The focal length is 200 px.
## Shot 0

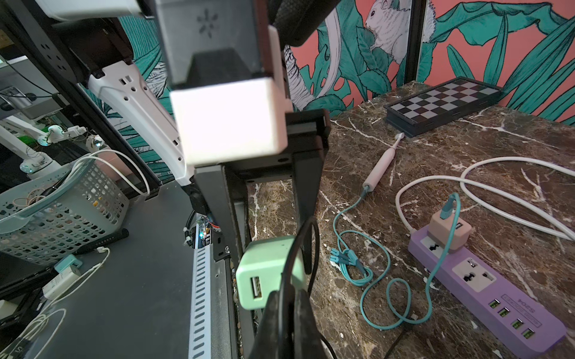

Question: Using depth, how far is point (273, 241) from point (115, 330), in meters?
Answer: 0.443 meters.

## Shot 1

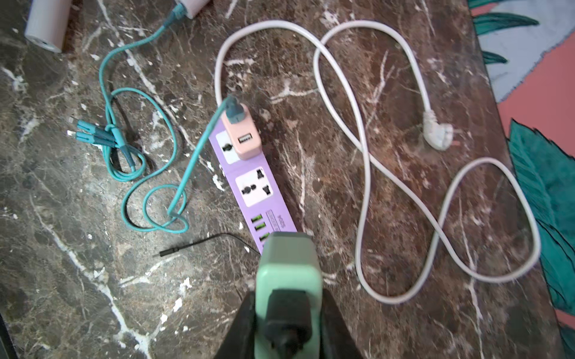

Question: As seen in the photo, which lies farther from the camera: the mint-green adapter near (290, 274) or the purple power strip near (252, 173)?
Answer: The purple power strip.

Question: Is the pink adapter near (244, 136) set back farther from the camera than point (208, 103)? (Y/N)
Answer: N.

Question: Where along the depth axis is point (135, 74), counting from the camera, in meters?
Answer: 0.236 meters.

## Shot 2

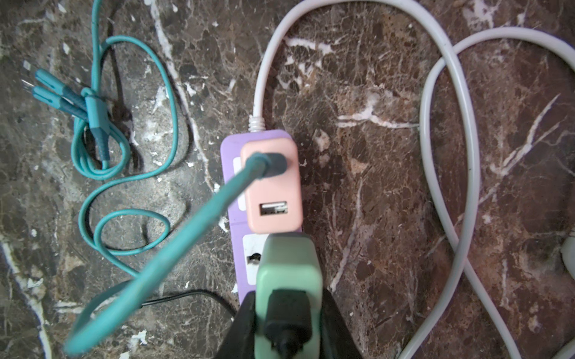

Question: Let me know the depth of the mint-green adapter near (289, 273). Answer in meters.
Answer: 0.075 meters.

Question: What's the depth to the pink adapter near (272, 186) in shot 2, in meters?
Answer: 0.088 meters.

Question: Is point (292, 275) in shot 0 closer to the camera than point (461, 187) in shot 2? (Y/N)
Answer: Y.

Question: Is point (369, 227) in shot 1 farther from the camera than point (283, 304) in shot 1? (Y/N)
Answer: Y.

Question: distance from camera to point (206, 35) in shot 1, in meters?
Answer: 0.252 meters.

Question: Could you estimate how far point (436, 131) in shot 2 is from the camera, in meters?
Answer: 0.170 meters.

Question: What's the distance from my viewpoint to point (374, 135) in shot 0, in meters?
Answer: 0.575 meters.

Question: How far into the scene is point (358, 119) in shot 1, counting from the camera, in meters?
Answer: 0.263 meters.

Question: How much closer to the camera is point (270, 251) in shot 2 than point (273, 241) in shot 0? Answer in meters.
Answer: 0.059 meters.

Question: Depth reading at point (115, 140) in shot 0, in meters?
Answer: 0.603 meters.

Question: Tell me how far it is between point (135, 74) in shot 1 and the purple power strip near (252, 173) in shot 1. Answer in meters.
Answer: 0.178 meters.

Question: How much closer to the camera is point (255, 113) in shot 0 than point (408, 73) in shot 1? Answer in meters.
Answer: 0.248 meters.

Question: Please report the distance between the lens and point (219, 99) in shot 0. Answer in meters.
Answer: 0.056 meters.

